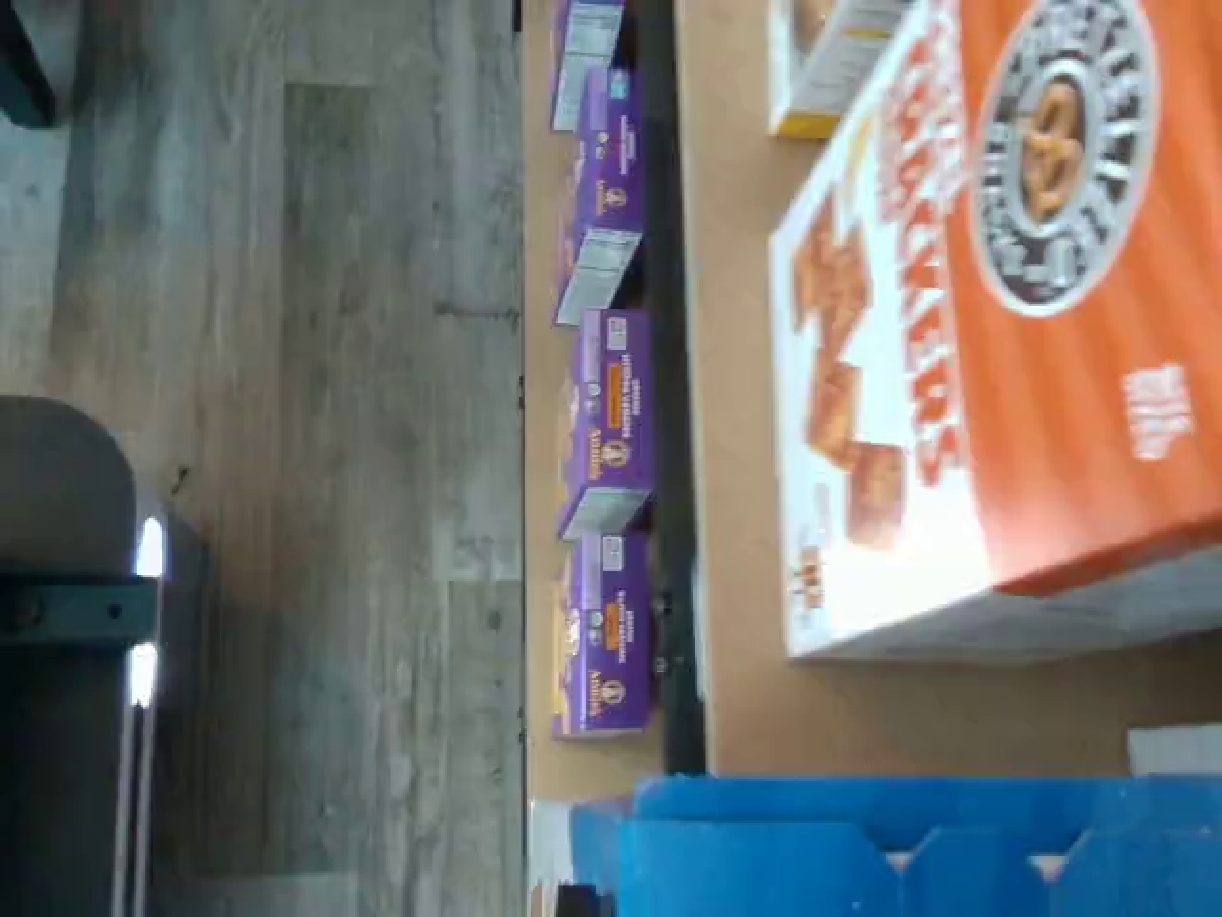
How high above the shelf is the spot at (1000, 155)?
about 156 mm
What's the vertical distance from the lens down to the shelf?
about 339 mm
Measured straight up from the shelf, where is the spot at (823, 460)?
about 48 mm
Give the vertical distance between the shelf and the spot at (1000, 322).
about 150 mm
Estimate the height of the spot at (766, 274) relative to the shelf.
about 0 mm
